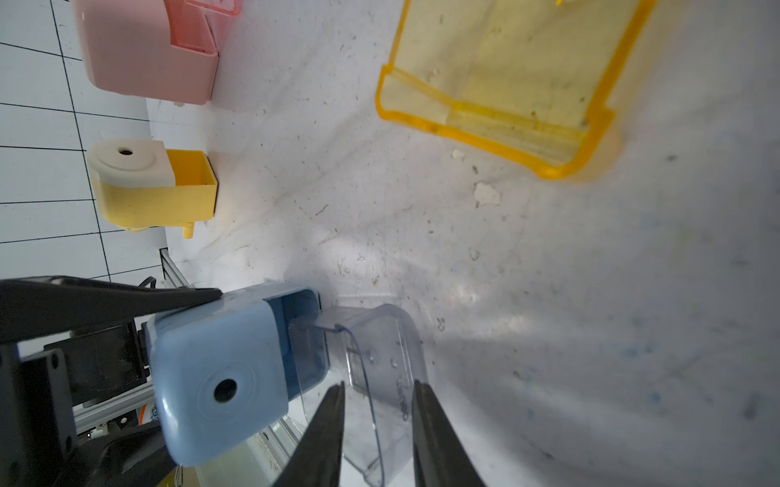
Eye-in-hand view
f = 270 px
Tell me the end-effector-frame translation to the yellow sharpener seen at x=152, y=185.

Left 18.6 centimetres, up 2.8 centimetres, forward 15.5 centimetres.

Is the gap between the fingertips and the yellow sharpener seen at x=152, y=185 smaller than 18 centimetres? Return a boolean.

False

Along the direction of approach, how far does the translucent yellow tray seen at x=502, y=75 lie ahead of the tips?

2.6 centimetres.

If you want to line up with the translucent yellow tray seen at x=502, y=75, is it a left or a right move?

Right.

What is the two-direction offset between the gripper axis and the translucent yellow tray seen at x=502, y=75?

Right 3.4 centimetres, up 9.3 centimetres.

